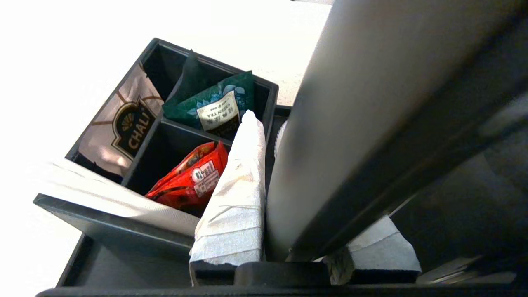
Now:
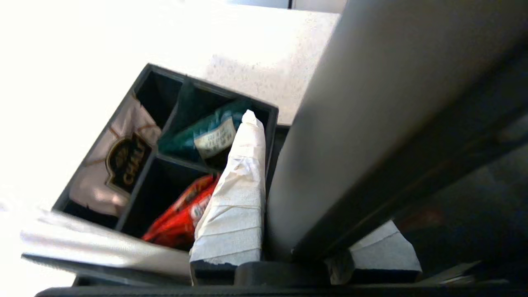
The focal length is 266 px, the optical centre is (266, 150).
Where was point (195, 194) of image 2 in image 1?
[196, 159]
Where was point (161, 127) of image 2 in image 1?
[166, 97]
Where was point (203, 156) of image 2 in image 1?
[204, 127]
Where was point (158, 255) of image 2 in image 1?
[160, 212]
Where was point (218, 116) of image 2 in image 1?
[220, 88]
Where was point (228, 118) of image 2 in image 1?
[230, 90]
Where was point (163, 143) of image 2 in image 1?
[168, 110]
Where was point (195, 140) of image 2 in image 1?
[198, 110]
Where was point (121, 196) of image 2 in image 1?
[126, 159]
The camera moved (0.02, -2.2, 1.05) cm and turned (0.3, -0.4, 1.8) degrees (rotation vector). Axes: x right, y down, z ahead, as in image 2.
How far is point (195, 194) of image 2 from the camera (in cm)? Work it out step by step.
Same point in image 1: (196, 159)
Lens distortion: small
Without the rotation = (196, 159) rotated by (-0.3, 0.4, -1.8) degrees = (198, 163)
Parallax in y = 163 - 194 = -31 px
Pixels from centre = 163 - 150 = 13 px
Depth = (focal length × move down - pixels from centre × move ahead) / parallax = (266 × (-2.2) - 13 × 1.05) / (-31) = (-585.2 - 13.65) / (-31) = -598.85 / (-31) = 19.3 cm
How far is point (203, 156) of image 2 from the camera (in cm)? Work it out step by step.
Same point in image 1: (204, 127)
Lens distortion: small
Without the rotation = (204, 127) rotated by (-0.3, 0.4, -1.8) degrees = (205, 130)
Parallax in y = 130 - 156 = -26 px
Pixels from centre = 130 - 150 = -20 px
Depth = (focal length × move down - pixels from centre × move ahead) / parallax = (266 × (-2.2) - (-20) × 1.05) / (-26) = (-585.2 - (-21)) / (-26) = -564.2 / (-26) = 21.7 cm
